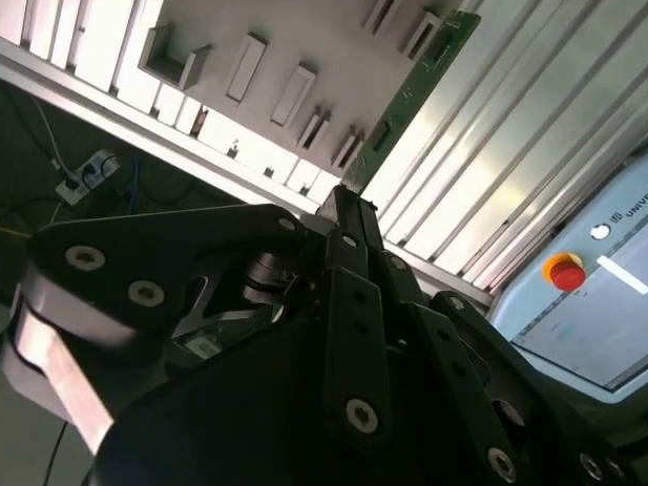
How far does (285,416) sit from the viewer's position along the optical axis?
0.220ft

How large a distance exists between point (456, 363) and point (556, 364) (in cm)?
48.7

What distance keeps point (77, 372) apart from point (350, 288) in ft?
0.18

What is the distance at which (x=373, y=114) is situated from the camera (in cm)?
37.1

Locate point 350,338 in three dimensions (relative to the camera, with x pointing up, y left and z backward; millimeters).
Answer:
(-19, -5, -81)

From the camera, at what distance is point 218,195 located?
4.368ft

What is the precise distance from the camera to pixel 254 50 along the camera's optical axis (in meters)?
0.34

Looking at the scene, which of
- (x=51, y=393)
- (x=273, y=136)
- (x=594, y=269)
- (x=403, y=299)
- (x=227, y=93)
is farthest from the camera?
(x=594, y=269)

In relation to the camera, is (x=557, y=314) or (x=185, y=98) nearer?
(x=185, y=98)

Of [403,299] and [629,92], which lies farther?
[629,92]

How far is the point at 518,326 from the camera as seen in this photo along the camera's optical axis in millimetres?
459

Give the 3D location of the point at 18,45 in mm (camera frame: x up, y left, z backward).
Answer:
(174, 269, -358)

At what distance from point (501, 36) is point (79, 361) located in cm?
38.1

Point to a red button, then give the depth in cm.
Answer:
(566, 271), 39.7 cm

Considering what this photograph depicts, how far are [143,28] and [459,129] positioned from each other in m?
0.29

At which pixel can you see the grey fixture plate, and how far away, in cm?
(270, 30), 33.7 cm

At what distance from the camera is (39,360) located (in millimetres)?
76

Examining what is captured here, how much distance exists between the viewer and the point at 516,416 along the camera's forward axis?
0.10m

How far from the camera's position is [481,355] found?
0.11m
